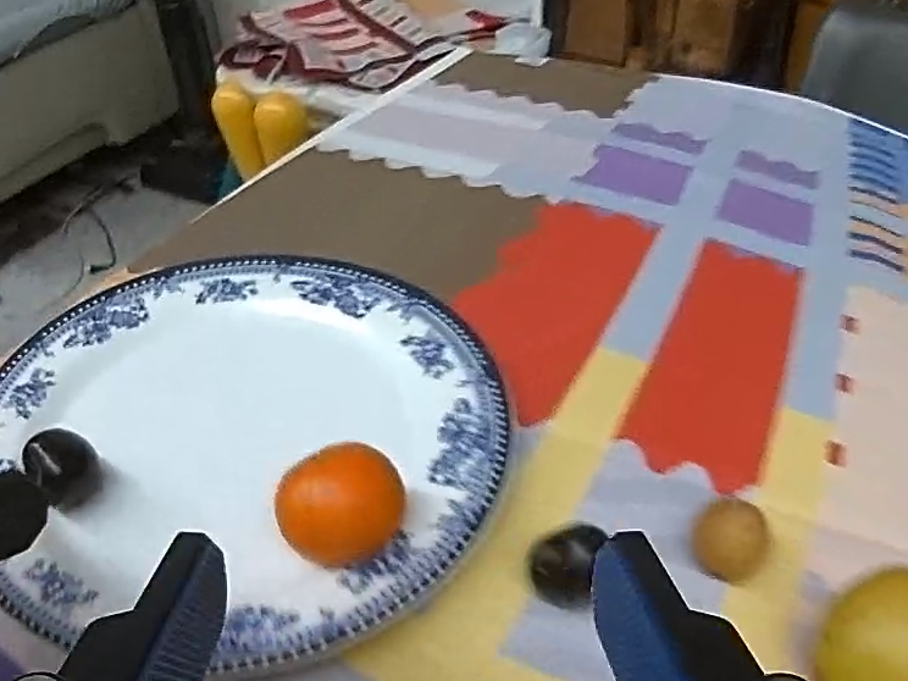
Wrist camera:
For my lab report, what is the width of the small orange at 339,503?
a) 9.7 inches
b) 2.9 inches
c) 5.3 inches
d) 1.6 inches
d
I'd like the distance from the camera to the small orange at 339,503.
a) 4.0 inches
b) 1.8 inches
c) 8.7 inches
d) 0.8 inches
c
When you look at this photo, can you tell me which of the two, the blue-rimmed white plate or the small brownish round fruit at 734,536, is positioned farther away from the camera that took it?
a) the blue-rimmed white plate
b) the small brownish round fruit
a
